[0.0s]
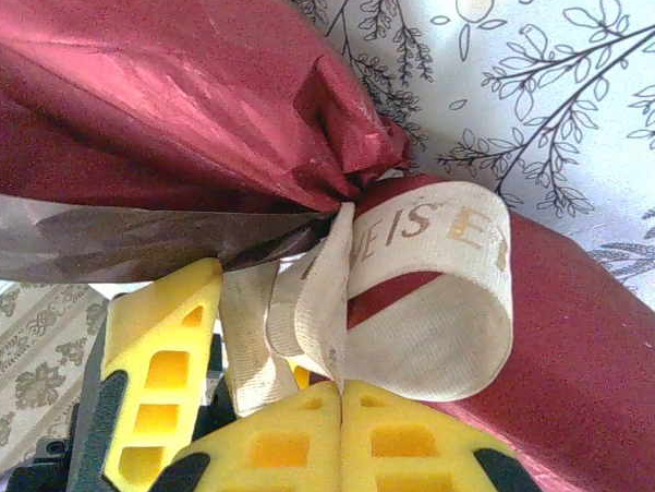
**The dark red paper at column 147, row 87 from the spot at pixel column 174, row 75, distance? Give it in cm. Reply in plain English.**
~0.6 cm

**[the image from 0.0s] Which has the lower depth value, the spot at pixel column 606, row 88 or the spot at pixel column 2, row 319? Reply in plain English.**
The spot at pixel column 606, row 88, by the look of it.

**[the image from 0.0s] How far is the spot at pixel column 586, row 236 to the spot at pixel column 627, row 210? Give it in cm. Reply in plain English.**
Approximately 1.5 cm.

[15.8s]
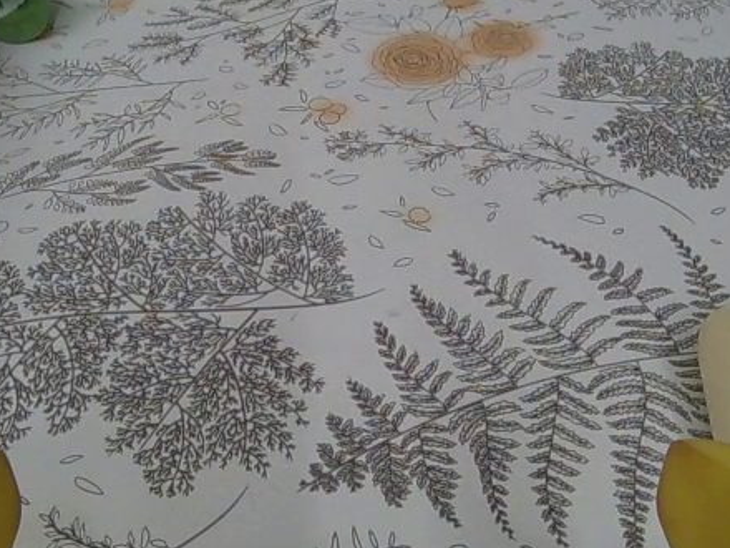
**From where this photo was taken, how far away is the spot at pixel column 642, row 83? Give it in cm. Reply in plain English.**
Maybe 27.1 cm.

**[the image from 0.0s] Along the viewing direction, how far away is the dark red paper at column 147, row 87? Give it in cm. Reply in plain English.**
8.2 cm or so.

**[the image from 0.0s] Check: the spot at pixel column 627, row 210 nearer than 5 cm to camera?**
no

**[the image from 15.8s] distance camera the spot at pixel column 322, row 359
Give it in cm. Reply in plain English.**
19.2 cm from the camera.

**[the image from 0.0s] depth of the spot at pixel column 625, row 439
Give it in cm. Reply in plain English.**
Close to 8.0 cm.

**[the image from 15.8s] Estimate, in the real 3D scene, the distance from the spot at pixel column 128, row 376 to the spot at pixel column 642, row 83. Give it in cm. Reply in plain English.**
23.1 cm

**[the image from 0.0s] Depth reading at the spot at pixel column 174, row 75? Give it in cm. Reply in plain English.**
Maybe 8.1 cm.

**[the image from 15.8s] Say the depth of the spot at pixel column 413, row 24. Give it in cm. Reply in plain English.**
Estimated at 30.0 cm.

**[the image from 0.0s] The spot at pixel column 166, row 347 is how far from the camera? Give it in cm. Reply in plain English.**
Its depth is about 11.2 cm.

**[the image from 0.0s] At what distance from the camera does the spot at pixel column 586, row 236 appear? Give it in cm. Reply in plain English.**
Roughly 13.1 cm.

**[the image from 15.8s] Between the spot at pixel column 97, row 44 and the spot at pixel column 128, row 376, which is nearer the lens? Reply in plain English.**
The spot at pixel column 128, row 376 is closest.

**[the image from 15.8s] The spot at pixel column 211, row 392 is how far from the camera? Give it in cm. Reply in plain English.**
It's 18.5 cm away.

